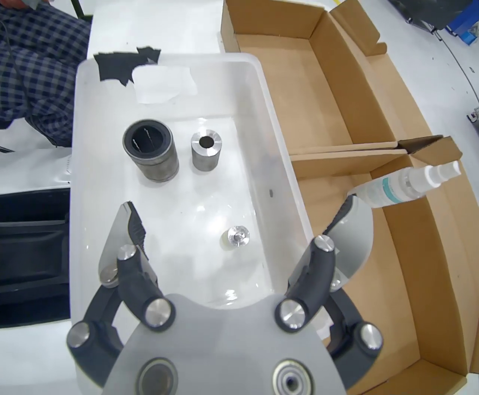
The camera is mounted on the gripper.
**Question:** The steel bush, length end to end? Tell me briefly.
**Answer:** Around 2.3 inches, longest side.

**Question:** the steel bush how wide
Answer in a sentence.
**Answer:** My estimate is 1.4 inches.

